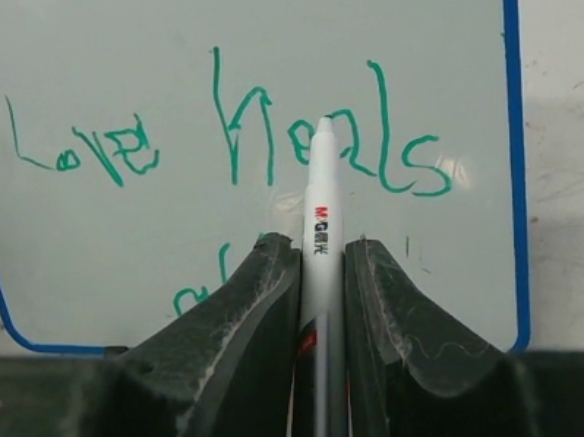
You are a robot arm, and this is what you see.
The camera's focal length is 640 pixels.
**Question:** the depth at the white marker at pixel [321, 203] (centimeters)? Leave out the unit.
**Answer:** 15.4

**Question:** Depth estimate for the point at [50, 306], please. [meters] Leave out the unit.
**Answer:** 0.378

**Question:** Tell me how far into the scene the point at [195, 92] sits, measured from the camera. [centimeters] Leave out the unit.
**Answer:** 29.7

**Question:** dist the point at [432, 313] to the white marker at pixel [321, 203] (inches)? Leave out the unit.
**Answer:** 2.5

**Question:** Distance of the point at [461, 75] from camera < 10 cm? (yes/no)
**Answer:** no

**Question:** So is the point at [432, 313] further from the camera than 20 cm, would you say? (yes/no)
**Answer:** no

